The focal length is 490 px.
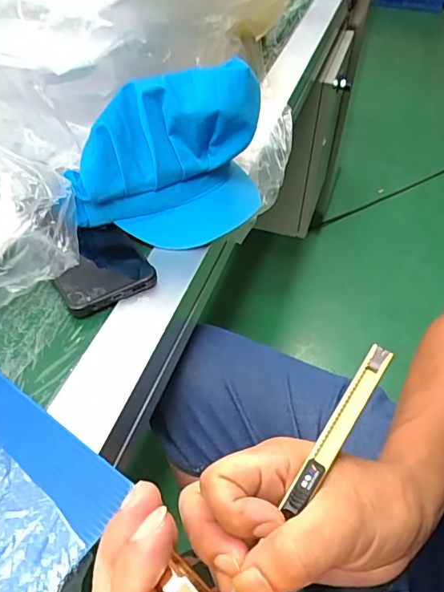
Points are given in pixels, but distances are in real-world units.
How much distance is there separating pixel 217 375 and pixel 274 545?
28.6cm

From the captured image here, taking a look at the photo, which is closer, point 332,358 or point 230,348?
point 230,348

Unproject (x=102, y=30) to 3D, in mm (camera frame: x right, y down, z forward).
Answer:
(-96, -214, 394)

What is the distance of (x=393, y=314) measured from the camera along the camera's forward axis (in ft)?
4.43

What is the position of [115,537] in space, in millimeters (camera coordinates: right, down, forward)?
(-41, 93, 184)

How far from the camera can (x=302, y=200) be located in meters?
1.09

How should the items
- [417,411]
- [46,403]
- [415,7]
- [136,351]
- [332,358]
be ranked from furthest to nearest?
[415,7], [332,358], [136,351], [46,403], [417,411]

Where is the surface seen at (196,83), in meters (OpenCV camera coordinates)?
(-0.021, -0.172, 0.396)

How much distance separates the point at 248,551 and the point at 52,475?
14.5 centimetres

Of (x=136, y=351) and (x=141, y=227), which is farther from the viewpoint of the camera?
(x=136, y=351)

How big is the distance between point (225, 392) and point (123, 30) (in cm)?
33.2

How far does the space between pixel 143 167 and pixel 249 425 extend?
10.14 inches

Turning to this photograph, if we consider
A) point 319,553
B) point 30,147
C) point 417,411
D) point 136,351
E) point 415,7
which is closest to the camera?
point 319,553

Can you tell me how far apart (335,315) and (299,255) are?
212mm

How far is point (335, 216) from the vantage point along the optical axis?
1.59 metres

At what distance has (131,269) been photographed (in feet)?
1.62

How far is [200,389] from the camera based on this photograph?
0.48m

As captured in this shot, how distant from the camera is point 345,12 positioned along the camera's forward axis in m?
0.95

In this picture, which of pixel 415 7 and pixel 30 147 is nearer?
pixel 30 147

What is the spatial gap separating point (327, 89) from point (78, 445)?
897mm

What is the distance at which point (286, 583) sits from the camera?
0.641 feet

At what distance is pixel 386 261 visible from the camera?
1432 millimetres

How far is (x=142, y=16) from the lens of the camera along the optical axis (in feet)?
1.31
